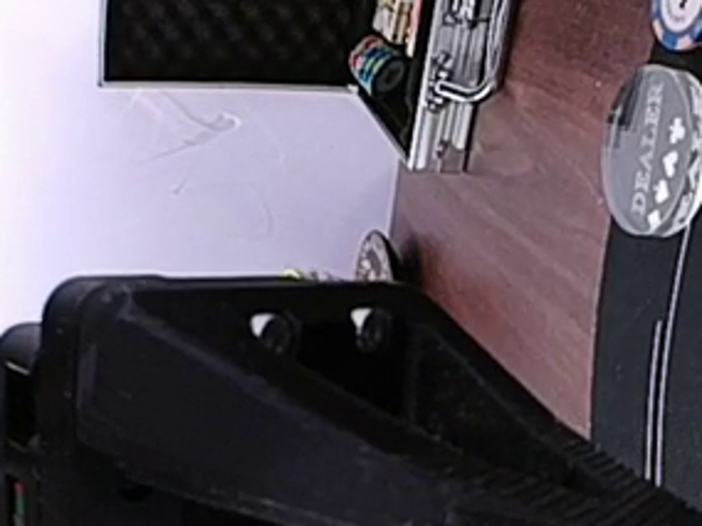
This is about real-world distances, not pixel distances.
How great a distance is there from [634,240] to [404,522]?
9.20 inches

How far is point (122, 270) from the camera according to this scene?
0.720m

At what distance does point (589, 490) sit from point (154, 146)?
63.3cm

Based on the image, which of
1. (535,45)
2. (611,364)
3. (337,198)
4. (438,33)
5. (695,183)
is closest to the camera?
(695,183)

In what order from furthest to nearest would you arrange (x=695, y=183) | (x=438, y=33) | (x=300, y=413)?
(x=438, y=33)
(x=695, y=183)
(x=300, y=413)

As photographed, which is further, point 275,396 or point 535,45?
point 535,45

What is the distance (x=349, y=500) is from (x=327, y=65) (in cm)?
61.0

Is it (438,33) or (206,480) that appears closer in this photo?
(206,480)

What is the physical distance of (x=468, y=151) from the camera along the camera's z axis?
1.617 feet

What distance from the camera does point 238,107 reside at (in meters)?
0.689

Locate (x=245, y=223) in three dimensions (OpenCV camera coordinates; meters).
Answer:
(-0.091, -0.035, 0.727)

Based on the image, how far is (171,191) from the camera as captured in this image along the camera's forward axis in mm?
704

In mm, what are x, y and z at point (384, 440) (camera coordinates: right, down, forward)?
(4, 20, 92)

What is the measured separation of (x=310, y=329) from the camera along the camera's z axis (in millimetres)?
123

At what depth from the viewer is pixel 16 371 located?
11.6 centimetres

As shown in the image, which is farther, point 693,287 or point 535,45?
point 535,45

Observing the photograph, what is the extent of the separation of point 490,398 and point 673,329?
17.3cm

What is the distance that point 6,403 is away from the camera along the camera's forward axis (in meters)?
0.116

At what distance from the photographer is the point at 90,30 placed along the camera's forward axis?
0.640 metres

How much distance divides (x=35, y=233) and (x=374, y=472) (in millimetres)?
664

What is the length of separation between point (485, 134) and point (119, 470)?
38.5cm

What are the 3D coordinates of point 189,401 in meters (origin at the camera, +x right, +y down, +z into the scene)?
(-0.019, 0.016, 0.097)

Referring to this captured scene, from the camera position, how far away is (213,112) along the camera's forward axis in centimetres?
68.6
